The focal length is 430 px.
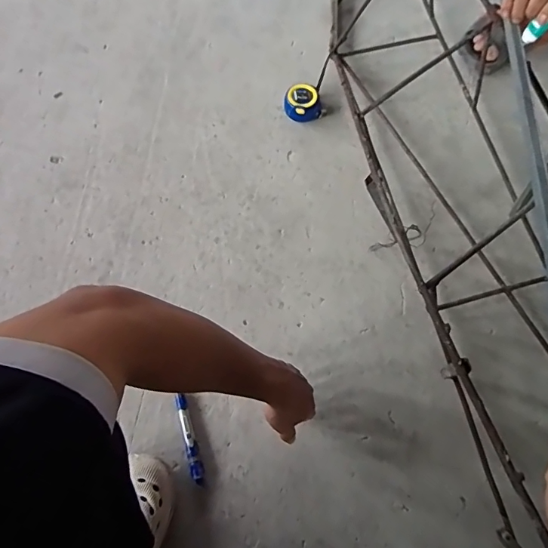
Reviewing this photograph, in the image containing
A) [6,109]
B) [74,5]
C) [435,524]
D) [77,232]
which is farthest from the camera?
[74,5]

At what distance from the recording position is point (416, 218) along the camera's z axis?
79.5 centimetres

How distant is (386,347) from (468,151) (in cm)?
41.3

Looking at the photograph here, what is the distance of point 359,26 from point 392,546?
3.273 feet

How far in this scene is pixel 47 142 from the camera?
85.6cm

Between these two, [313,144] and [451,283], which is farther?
[313,144]

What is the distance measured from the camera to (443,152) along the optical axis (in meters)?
0.835

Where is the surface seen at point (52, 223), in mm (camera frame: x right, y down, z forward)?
(-404, -93, 792)

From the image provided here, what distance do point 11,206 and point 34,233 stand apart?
8.0cm

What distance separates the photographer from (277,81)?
91.0cm

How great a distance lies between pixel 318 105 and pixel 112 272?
0.500 meters

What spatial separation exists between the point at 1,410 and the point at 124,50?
36.99 inches

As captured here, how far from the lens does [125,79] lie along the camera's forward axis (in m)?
0.923

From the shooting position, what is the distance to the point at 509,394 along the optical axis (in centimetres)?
69.1

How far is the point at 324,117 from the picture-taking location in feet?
2.860

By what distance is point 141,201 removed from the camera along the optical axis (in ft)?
2.678

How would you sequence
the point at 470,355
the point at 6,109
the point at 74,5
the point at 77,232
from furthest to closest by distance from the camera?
the point at 74,5
the point at 6,109
the point at 77,232
the point at 470,355

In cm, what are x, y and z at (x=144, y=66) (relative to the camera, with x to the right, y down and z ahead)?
(-27.8, -44.5, 93.3)

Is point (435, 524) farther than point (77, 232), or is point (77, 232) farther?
point (77, 232)

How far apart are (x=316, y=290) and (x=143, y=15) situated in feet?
2.451

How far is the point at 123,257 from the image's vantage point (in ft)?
2.546

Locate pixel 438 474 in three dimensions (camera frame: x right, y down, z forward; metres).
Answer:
(0.241, 0.293, 0.636)

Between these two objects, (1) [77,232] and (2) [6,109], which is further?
(2) [6,109]
